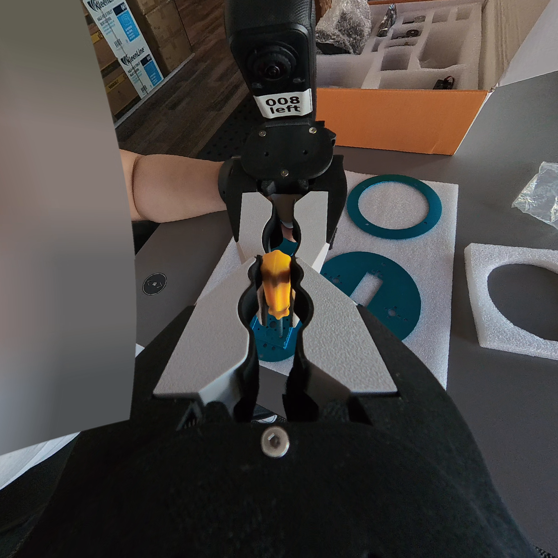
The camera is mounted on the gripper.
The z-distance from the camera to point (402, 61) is forty centimetres.
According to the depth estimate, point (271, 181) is eighteen centimetres from the camera.
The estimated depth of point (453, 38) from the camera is forty centimetres.
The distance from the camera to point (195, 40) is two hundred ninety-four centimetres.
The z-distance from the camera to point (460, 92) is twenty-nine centimetres.
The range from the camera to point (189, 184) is thirty-one centimetres.
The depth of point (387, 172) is thirty-six centimetres.
